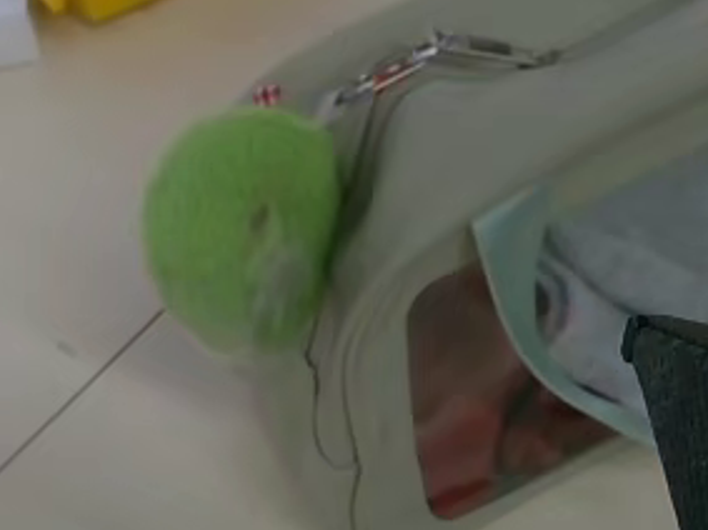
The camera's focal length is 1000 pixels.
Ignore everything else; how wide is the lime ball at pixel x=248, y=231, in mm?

Just about 46 mm.

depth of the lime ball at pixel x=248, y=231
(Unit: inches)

8.6 in.

